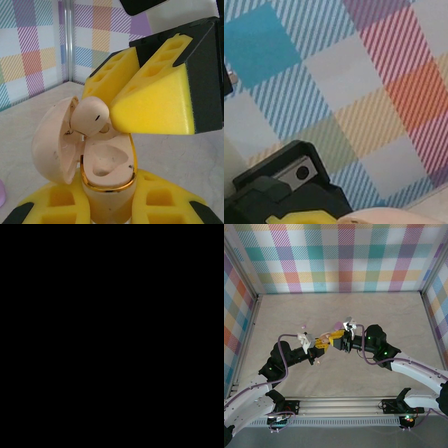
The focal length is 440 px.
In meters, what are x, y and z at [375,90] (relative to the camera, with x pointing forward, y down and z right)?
(0.673, -0.032, 0.061)

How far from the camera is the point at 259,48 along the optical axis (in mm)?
637

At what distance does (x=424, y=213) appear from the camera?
0.61 m

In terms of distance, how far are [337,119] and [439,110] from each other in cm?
16.4

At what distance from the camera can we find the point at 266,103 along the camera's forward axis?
657 millimetres

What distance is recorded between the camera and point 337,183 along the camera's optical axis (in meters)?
0.71

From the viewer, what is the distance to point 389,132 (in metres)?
0.69

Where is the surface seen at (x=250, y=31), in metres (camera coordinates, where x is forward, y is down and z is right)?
(0.630, -0.104, -0.109)

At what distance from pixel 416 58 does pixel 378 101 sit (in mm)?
86

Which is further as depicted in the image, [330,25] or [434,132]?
[434,132]

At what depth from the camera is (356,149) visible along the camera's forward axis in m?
0.69

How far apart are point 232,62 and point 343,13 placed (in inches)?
6.43

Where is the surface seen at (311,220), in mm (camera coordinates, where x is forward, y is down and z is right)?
(145, 35, -8)

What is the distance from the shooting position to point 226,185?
0.18 metres

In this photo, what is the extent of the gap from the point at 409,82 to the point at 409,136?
87 mm

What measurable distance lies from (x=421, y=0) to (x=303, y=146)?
0.51m

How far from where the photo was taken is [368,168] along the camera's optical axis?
706 millimetres

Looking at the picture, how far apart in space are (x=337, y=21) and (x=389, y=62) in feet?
0.31

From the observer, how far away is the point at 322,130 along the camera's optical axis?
0.68 metres
